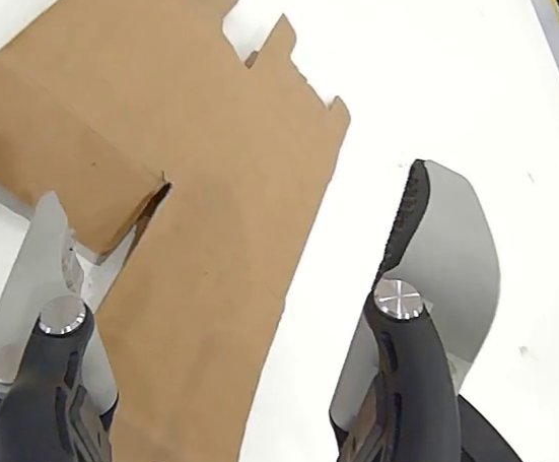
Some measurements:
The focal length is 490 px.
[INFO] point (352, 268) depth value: 26.9 centimetres
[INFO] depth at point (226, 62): 23.2 centimetres
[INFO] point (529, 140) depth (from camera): 44.8 centimetres
